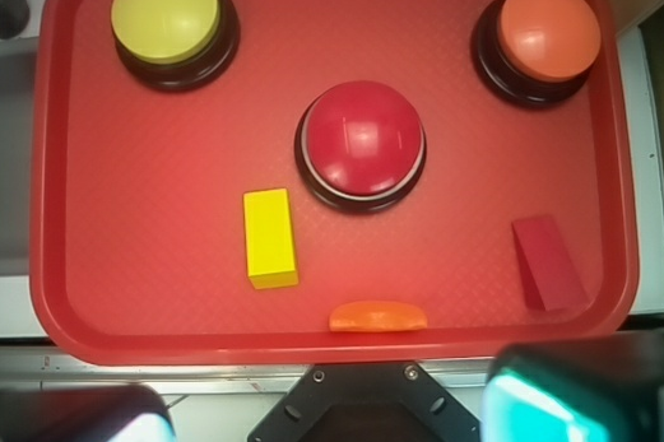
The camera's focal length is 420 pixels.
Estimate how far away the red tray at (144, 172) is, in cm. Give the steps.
Physical size ≈ 41.3 cm
Edge pixels: (35, 155), (627, 155)
Size in pixels = 627 - 35 = 592 px
Depth = focal length * physical size / size in pixels = 420 * 41.3 / 592 = 29.3 cm
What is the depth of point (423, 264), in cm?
29.0
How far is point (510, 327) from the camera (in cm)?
28.5
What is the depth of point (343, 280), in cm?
28.9
